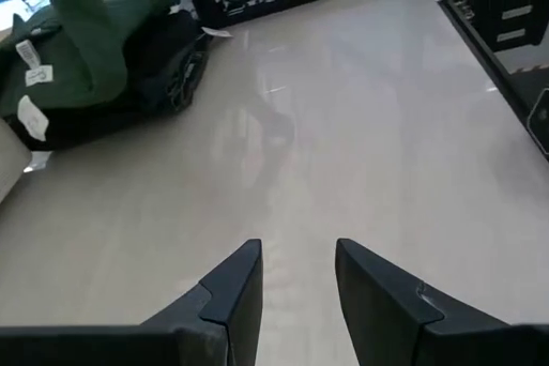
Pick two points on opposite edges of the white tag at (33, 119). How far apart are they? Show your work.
Real span ≈ 5.0 cm
Opposite edges: (19, 100), (44, 134)
Apparent span = sqrt((44 - 19)^2 + (134 - 100)^2) = 42 px
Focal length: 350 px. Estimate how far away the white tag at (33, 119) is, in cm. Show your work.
Depth = focal length * real span / apparent span = 350 * 5.0 / 42 = 41.7 cm
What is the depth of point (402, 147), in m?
0.354
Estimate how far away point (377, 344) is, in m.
0.075
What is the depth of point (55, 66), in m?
0.396
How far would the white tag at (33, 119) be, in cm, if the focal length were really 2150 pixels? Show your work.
Depth = focal length * real span / apparent span = 2150 * 5.0 / 42 = 256.0 cm
